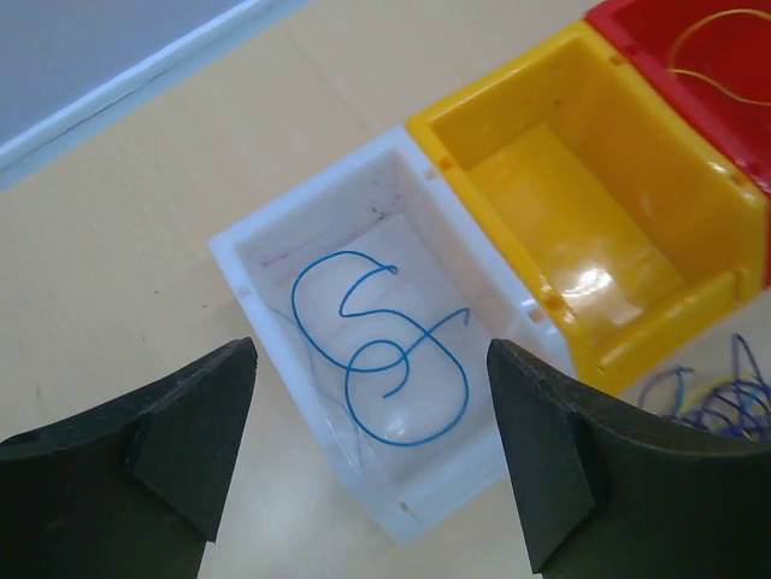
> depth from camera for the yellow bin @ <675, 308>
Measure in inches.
9.6
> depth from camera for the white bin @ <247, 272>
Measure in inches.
9.9
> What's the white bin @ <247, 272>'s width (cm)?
11.8
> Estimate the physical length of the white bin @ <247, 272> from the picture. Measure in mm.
185
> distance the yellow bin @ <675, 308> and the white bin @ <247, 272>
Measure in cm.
22.7
